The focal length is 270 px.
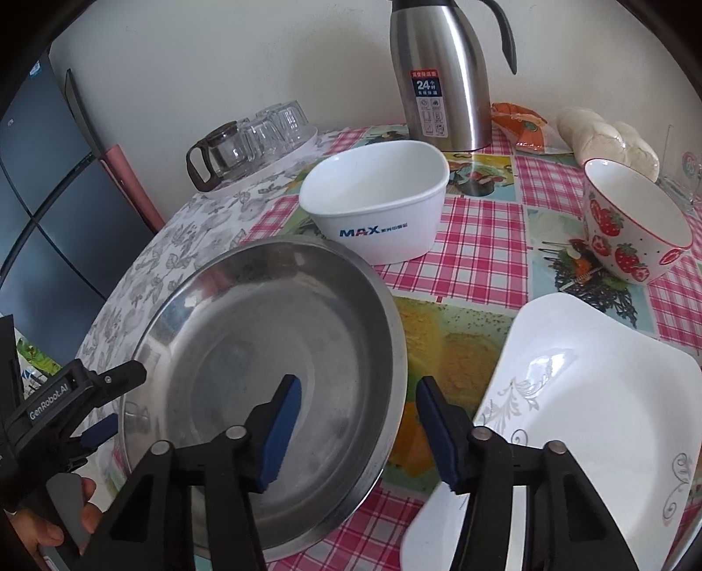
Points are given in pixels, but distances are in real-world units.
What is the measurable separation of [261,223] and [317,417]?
0.24m

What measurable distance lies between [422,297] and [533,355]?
0.09 meters

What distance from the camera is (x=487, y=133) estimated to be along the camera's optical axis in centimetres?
28.0

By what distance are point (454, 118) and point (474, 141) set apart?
4.4cm

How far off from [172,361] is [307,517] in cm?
17.8

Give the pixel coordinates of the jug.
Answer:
(443, 74)

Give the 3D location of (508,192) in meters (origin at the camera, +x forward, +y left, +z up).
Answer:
(0.220, -0.152, 0.117)

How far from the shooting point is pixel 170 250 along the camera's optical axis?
1.180 feet

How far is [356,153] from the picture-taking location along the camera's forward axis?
0.21 metres

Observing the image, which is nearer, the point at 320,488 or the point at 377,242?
the point at 320,488

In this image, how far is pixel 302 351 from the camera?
0.18 metres

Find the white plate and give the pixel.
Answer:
[583,395]

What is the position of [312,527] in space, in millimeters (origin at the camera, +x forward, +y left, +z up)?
(83, 18, -90)

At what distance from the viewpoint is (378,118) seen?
1.427 ft

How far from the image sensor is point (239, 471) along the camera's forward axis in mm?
60

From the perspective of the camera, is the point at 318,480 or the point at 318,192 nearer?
the point at 318,480

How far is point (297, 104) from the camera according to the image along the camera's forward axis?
39.8 cm

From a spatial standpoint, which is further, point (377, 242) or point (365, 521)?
point (377, 242)

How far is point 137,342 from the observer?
24.6 cm
